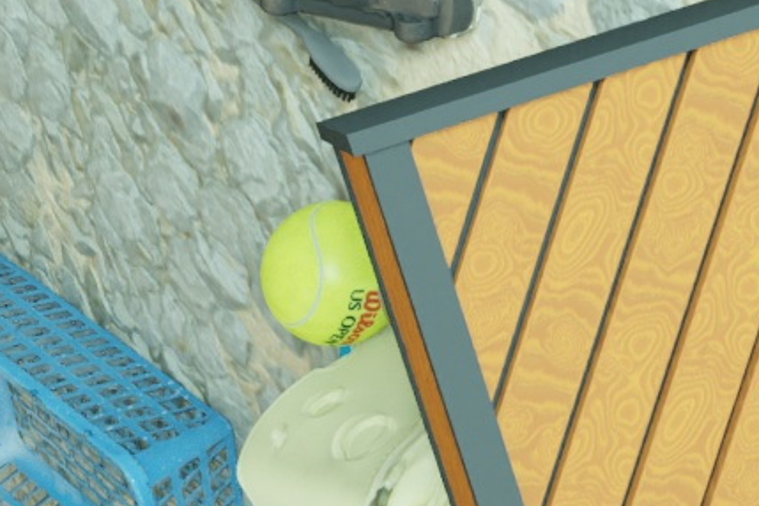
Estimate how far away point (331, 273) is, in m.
0.70
